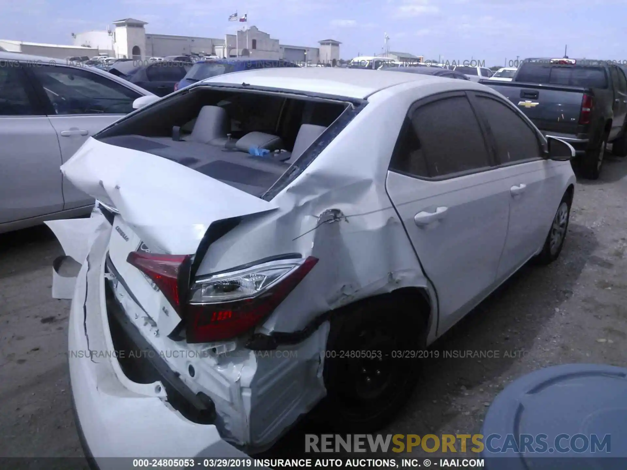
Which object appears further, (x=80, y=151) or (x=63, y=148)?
(x=63, y=148)

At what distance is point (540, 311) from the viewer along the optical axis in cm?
385

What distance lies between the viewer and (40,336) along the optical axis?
3.33 meters

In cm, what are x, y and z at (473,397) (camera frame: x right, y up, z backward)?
(88, -89, -289)

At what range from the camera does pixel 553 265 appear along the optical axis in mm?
4672

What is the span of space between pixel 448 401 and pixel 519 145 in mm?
1784

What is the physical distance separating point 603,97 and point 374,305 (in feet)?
23.9

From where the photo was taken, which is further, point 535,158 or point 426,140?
point 535,158

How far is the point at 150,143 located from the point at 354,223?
1310mm

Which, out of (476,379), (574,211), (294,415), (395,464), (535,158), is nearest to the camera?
(294,415)

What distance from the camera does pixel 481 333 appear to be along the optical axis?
3.52 m

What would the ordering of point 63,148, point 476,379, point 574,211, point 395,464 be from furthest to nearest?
point 574,211
point 63,148
point 476,379
point 395,464

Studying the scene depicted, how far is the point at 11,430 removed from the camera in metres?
2.56

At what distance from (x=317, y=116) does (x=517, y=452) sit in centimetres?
227

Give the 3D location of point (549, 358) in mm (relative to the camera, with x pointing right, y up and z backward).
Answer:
(1479, -772, -3283)

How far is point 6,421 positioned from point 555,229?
4.12 meters

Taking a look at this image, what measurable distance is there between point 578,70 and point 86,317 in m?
9.29

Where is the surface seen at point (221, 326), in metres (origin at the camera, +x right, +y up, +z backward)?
(-0.30, -0.30, -1.73)

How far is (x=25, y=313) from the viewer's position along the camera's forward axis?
3590mm

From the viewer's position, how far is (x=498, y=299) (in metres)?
4.02

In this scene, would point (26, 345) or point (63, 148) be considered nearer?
point (26, 345)

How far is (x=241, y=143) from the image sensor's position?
280 centimetres

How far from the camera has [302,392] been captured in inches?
78.0
